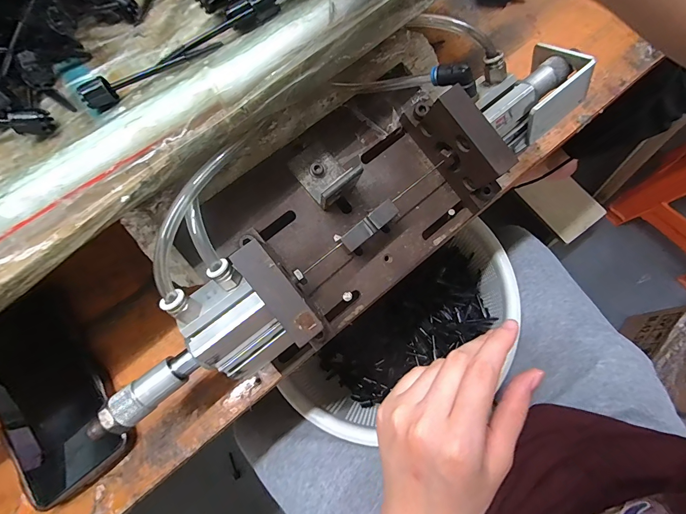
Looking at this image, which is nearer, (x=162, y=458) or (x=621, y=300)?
(x=162, y=458)

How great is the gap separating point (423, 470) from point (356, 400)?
35.4 centimetres

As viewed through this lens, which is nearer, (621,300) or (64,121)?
(64,121)

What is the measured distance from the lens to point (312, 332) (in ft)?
0.71

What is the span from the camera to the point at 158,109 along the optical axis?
19.7 cm

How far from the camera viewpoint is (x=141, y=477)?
0.969 feet

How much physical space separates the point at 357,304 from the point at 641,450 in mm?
289

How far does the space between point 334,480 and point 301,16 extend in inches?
17.83

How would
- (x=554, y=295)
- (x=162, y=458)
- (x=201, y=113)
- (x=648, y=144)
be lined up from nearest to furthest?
(x=201, y=113)
(x=162, y=458)
(x=554, y=295)
(x=648, y=144)

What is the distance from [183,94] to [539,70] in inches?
10.75

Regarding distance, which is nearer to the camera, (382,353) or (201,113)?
(201,113)

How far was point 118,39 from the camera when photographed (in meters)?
0.24

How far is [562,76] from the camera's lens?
27.2 centimetres

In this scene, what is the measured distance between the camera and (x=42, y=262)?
0.676 feet

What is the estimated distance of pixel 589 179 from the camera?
100.8 centimetres

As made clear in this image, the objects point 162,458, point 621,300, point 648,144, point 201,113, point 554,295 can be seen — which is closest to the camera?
point 201,113

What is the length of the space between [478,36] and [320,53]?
11.7 centimetres

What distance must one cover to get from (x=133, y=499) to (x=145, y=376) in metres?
0.12

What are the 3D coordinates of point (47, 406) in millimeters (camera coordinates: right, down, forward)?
(-331, 168, 435)

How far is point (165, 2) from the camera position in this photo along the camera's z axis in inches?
9.82

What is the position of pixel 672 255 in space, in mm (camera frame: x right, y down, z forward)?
(973, -4, 951)

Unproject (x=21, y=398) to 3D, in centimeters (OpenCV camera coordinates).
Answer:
(-34.7, 15.2, 42.1)

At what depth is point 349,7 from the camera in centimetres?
21.6
